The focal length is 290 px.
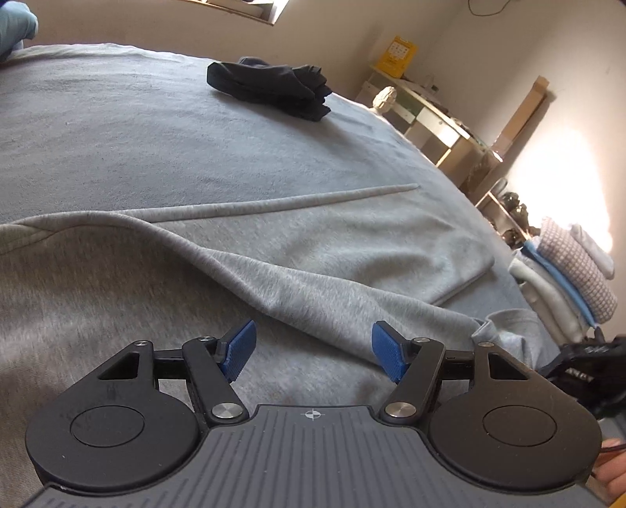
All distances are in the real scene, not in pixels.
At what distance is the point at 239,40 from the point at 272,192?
125.8cm

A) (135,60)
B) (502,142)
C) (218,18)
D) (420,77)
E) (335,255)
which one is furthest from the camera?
(420,77)

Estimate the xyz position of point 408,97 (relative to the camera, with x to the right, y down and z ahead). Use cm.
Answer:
(52.9, -89.7, 141.6)

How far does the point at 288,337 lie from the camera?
7.64 inches

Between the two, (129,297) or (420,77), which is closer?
(129,297)

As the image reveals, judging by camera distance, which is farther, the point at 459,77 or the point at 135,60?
the point at 459,77

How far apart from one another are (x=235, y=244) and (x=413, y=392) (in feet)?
0.632

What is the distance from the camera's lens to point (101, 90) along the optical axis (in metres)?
0.291

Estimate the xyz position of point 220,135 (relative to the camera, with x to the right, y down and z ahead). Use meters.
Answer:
(-0.121, -0.158, 0.345)

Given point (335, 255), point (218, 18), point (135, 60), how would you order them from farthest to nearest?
point (218, 18) > point (135, 60) > point (335, 255)

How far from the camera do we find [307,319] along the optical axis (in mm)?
202

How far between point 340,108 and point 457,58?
150.7 centimetres

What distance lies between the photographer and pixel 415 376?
0.242ft

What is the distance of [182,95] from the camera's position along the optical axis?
378mm

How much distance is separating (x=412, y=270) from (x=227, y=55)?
1.339m

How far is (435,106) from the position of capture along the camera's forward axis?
1393mm

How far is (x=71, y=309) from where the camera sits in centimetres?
12.7

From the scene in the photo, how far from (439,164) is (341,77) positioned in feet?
2.532

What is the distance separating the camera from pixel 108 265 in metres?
0.157

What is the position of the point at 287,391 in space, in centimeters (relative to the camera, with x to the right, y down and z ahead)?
(-1.6, 8.2, 16.6)

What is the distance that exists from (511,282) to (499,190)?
1.197 m

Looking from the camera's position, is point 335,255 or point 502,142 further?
point 502,142

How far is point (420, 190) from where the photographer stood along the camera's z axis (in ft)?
1.938
